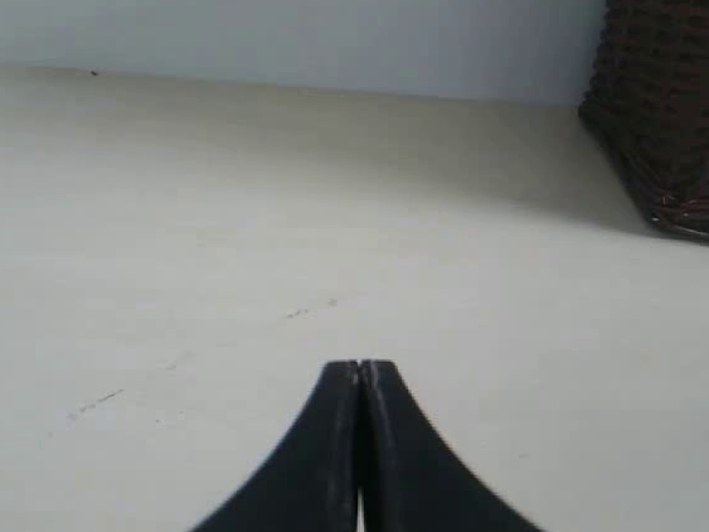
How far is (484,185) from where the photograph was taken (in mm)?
522

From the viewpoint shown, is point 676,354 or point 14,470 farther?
point 676,354

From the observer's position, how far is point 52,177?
473 millimetres

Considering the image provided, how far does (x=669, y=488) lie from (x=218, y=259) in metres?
0.286

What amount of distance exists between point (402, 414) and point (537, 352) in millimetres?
294

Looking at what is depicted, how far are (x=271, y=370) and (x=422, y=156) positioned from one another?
0.932 ft

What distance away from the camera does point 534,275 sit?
428 millimetres

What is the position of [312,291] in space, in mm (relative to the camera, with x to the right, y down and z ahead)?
(-26, 16, 394)

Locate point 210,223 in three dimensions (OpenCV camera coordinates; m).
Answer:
(-0.103, -0.030, 0.442)

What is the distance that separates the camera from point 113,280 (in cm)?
38.6

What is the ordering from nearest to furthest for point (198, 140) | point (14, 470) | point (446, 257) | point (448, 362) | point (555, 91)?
point (14, 470) < point (448, 362) < point (446, 257) < point (198, 140) < point (555, 91)

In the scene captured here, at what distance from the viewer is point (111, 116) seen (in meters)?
0.561

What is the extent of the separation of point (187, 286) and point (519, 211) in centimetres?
26.5

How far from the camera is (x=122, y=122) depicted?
552 mm

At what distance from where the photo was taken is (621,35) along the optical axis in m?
0.546

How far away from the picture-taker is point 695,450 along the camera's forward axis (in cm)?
32.2

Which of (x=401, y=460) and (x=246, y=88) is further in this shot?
(x=246, y=88)

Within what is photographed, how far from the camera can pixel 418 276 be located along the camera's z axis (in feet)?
1.363

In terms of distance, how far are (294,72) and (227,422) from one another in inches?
17.06

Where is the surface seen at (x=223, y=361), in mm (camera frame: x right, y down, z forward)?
(-72, 52, 342)

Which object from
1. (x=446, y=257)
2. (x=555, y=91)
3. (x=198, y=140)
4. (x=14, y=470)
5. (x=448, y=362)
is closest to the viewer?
(x=14, y=470)

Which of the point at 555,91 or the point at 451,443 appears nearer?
the point at 451,443

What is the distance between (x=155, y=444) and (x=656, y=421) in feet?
0.842
